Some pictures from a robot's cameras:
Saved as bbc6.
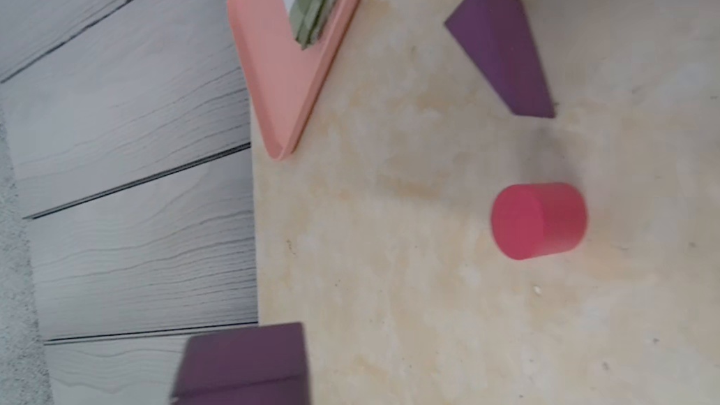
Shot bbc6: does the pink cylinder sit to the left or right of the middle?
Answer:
right
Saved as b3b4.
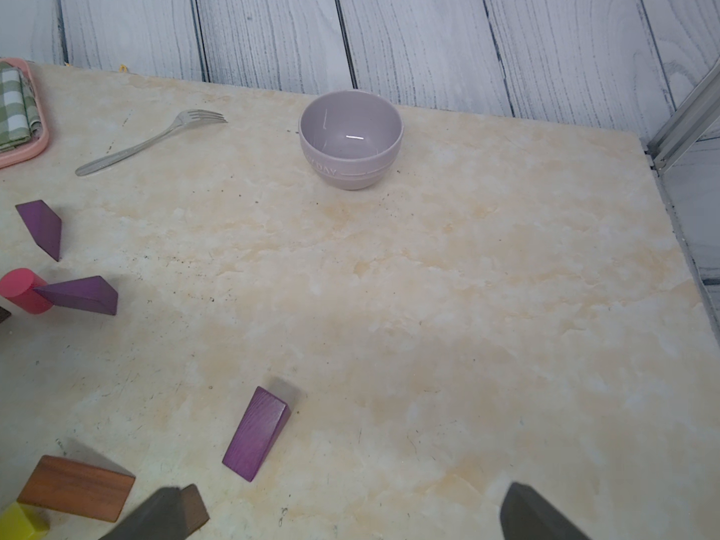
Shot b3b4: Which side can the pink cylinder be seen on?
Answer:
left
